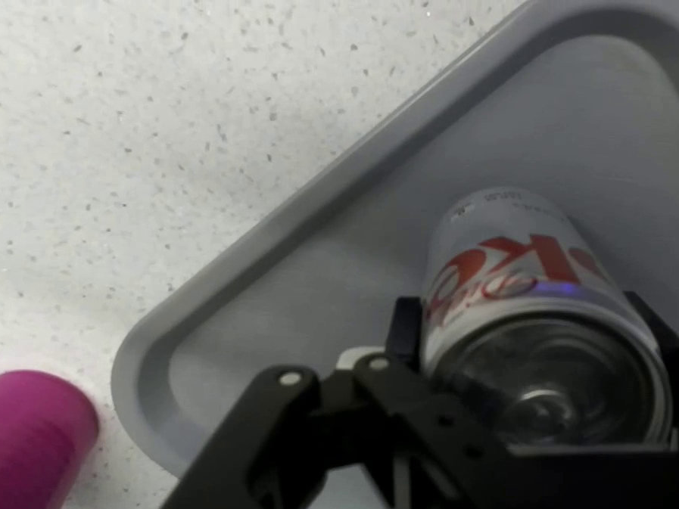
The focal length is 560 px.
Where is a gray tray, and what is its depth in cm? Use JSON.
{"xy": [595, 108], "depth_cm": 23.1}
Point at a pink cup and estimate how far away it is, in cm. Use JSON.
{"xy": [10, 441], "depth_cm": 22.6}
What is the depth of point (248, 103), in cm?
22.3
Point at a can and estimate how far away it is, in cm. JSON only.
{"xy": [541, 350], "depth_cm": 12.8}
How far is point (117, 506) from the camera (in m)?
0.309
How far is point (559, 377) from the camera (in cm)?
13.1
